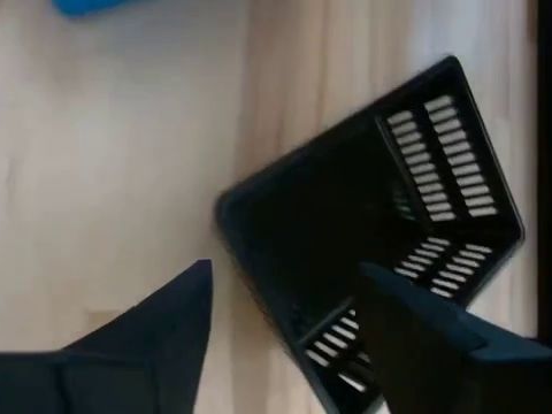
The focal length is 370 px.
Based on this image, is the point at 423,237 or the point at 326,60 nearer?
the point at 326,60

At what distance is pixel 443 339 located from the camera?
6.6cm

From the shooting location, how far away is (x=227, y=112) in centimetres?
19.2

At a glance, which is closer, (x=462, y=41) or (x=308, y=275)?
(x=308, y=275)

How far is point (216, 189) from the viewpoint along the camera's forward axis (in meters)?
0.188

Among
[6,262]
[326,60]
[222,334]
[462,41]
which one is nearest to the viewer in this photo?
[6,262]

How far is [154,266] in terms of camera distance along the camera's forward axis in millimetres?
170

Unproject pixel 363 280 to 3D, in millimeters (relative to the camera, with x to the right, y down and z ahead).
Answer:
(23, 19, 98)

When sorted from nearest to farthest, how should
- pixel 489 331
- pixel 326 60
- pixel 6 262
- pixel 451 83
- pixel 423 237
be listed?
1. pixel 489 331
2. pixel 6 262
3. pixel 451 83
4. pixel 326 60
5. pixel 423 237

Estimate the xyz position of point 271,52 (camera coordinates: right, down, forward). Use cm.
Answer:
(-0.3, -8.6, 20.8)

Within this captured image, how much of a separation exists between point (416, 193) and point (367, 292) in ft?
0.583

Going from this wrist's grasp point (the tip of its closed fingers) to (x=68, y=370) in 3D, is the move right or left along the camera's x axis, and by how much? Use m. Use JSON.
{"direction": "left", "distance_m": 0.023}

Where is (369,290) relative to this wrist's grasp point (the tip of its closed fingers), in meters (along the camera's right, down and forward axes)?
(0.020, 0.002, -0.015)

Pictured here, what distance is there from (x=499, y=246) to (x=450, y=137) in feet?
0.226

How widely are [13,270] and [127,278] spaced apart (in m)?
0.044

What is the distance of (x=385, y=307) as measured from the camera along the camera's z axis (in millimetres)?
86

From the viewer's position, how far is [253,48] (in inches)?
7.95

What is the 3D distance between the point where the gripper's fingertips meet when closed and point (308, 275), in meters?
0.107

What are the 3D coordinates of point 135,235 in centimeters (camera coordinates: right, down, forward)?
(-6.4, 1.3, 16.6)

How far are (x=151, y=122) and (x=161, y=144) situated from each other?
11 millimetres

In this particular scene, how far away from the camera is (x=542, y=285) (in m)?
0.333

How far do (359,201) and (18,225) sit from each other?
181mm

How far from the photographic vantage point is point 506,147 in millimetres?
320

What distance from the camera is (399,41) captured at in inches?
10.28

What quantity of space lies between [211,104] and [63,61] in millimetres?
68

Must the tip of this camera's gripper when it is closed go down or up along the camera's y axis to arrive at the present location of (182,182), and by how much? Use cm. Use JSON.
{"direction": "up", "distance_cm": 3.1}
